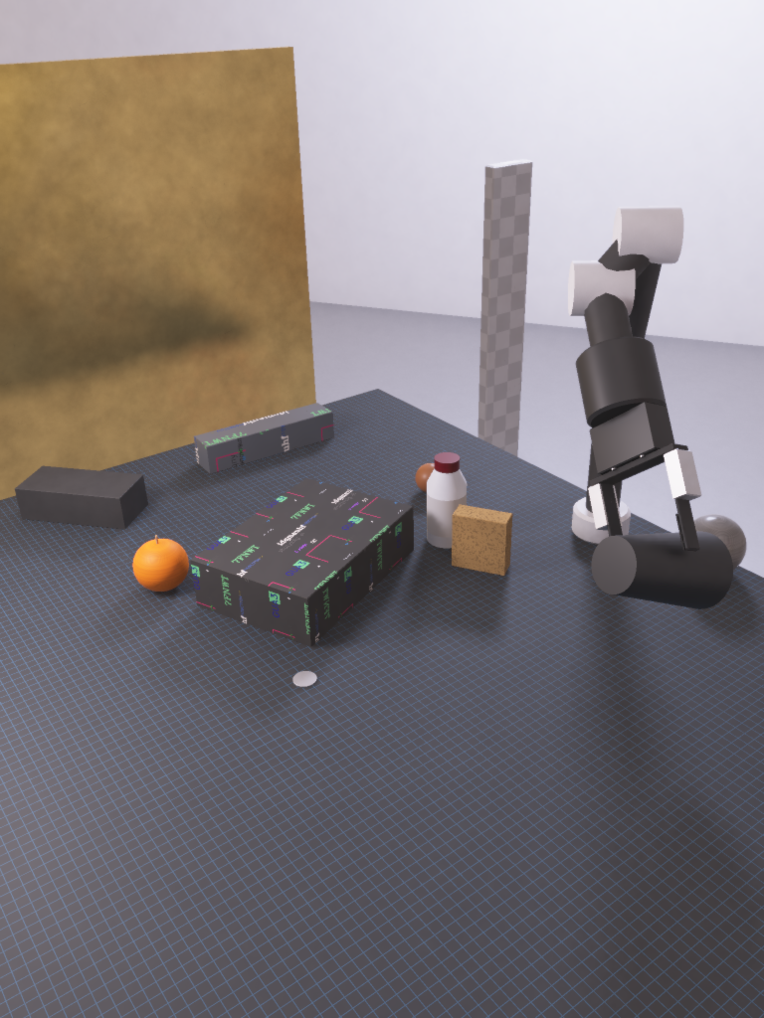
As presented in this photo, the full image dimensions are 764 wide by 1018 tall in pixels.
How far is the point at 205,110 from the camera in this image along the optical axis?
1.443 meters

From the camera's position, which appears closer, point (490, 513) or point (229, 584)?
point (229, 584)

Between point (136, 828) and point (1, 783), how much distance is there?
139mm

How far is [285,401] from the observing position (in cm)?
174.3

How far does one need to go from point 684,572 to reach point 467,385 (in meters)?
2.947

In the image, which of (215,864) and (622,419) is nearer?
(215,864)

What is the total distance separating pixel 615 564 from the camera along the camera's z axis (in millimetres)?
781

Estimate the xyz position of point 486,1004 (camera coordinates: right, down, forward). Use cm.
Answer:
(6.9, 32.8, 61.3)

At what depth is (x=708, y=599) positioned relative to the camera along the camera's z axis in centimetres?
81.9

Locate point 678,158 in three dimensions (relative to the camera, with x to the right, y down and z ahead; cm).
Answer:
(121.3, -143.2, 378.0)

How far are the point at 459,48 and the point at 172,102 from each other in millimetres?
2905

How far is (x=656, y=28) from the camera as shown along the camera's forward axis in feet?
11.810

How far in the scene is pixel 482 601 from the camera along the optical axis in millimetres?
1016

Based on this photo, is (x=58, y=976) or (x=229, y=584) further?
(x=229, y=584)

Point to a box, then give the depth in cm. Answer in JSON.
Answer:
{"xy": [82, 497], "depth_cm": 116.5}

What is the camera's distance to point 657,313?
13.455 ft

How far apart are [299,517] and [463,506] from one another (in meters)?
0.188

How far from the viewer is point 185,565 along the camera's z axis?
3.403 feet
